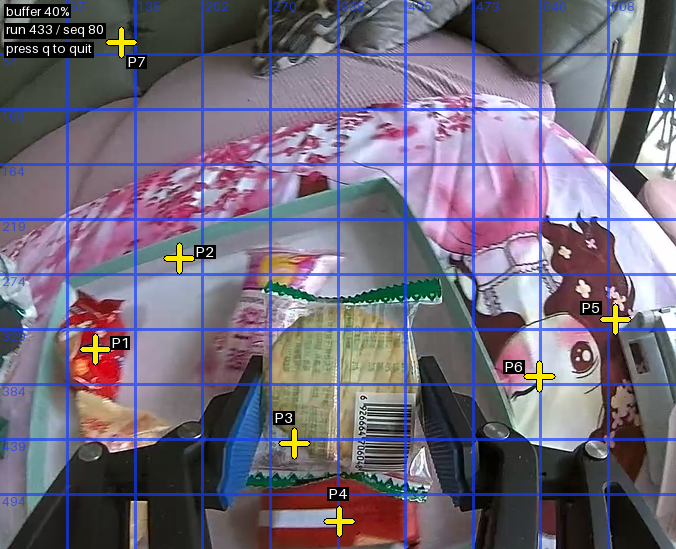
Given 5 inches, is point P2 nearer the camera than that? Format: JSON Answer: {"estimate": false}
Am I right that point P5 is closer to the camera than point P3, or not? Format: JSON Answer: {"estimate": false}
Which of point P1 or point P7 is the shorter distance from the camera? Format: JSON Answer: {"estimate": "point P1"}
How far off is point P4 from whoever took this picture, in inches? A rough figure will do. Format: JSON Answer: {"estimate_in": 5}
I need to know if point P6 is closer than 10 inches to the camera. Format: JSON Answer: {"estimate": true}
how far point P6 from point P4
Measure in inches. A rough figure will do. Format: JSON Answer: {"estimate_in": 5}
